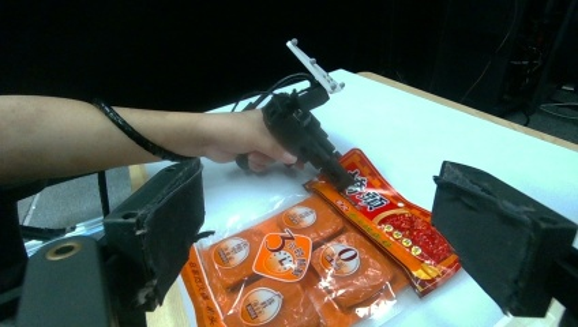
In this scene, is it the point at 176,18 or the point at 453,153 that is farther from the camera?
the point at 176,18

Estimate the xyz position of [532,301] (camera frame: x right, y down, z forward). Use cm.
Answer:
(5.6, 3.2, 6.7)

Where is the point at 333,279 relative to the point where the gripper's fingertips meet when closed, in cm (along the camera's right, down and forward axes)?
(3.3, 10.3, 16.3)

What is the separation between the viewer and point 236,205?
38.1 cm

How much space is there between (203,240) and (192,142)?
0.391ft

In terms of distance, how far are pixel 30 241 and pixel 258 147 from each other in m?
1.437

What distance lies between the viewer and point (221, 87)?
4.063 ft

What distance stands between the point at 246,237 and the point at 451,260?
0.675 feet

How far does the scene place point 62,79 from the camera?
97.4cm

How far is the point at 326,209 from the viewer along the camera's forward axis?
350mm

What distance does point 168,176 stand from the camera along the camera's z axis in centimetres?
8.2

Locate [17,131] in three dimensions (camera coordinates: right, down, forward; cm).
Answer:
(-28.7, -3.3, 31.1)

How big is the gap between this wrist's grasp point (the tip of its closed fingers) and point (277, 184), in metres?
0.295

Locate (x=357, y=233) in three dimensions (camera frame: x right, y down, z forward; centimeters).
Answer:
(7.4, 7.5, 31.3)

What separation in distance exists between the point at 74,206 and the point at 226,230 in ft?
4.851

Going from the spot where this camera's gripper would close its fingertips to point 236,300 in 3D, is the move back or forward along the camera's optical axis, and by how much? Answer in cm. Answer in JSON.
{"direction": "forward", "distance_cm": 15.8}

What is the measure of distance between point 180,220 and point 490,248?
8.0 cm

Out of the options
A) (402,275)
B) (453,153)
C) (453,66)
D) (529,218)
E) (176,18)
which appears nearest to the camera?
(529,218)

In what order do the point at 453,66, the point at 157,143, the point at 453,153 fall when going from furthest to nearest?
the point at 453,66 > the point at 453,153 > the point at 157,143

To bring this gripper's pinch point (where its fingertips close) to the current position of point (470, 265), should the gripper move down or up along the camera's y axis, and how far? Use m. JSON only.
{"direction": "down", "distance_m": 0.022}

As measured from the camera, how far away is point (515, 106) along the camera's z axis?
1.575 m

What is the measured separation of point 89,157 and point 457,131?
50.8cm

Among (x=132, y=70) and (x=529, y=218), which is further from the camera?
(x=132, y=70)

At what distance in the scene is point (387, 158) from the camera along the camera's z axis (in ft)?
1.389

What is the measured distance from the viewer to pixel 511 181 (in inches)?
13.93

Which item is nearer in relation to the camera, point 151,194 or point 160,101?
point 151,194

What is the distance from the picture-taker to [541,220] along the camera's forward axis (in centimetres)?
6.2
